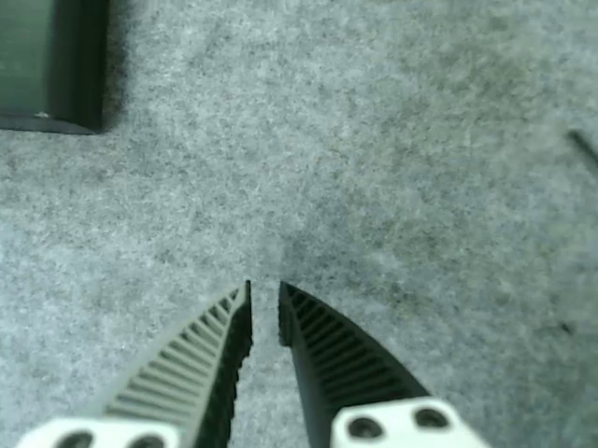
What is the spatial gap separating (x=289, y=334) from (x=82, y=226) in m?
0.081

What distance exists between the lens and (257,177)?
0.460ft

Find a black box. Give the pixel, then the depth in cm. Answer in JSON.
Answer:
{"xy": [52, 60], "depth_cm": 12.0}

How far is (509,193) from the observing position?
0.459ft

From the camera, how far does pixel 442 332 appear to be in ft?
0.466

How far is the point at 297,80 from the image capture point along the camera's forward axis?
5.45 inches

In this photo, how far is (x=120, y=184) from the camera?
0.466 feet

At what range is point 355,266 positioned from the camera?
5.56 inches

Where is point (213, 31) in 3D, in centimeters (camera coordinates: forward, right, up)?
(13.9, -2.5, 6.1)

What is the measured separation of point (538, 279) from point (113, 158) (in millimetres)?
146

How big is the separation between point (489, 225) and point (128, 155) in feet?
0.399

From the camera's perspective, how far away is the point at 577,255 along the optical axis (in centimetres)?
14.1

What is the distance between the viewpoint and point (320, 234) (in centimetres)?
14.1

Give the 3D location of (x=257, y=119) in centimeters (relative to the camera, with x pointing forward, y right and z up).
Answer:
(13.9, -1.0, 3.3)

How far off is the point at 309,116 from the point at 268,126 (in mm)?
14
